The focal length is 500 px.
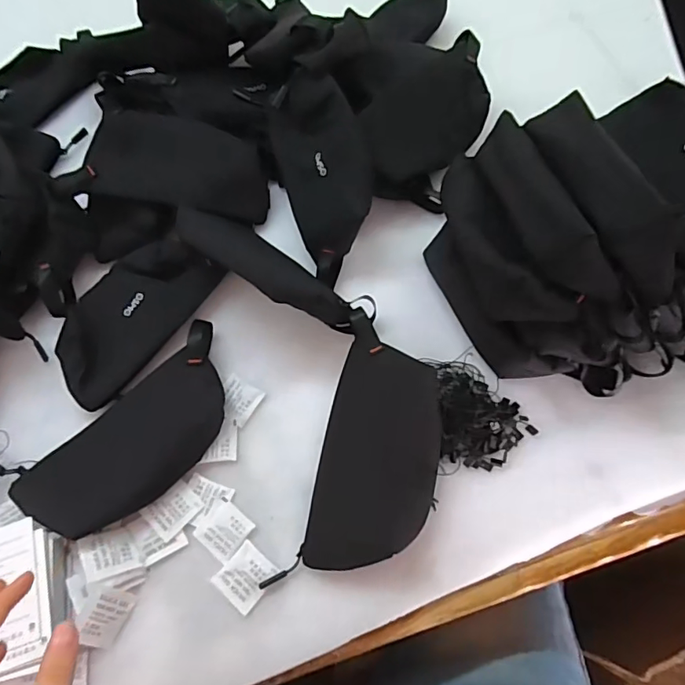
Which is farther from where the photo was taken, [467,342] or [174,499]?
[467,342]

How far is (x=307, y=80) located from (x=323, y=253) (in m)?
0.175

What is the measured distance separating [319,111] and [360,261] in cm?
15.6

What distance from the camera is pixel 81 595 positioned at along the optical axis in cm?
39.0

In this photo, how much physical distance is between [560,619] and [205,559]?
349 mm

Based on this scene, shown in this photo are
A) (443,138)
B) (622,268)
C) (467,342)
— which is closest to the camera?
(622,268)

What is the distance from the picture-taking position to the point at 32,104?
0.641 metres

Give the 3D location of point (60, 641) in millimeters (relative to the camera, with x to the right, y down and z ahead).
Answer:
(-166, 176, 294)

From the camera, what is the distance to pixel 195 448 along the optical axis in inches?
17.33

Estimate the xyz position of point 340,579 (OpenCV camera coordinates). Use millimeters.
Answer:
(-2, 193, 406)

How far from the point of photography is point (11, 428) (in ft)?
1.549

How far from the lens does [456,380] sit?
0.467 m

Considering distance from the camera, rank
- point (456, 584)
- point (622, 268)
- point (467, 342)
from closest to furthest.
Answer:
point (622, 268) → point (456, 584) → point (467, 342)

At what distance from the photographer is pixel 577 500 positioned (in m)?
0.422

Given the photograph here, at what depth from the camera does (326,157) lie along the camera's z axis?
1.647ft

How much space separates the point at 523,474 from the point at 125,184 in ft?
1.591

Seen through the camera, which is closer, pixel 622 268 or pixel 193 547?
pixel 622 268

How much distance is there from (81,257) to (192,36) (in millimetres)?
273

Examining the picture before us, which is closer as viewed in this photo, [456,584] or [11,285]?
[456,584]

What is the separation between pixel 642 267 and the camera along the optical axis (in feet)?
1.168

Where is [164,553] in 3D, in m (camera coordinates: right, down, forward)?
(-0.149, 0.177, 0.418)

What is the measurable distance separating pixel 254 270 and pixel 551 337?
26.1 cm

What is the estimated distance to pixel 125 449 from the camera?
410mm
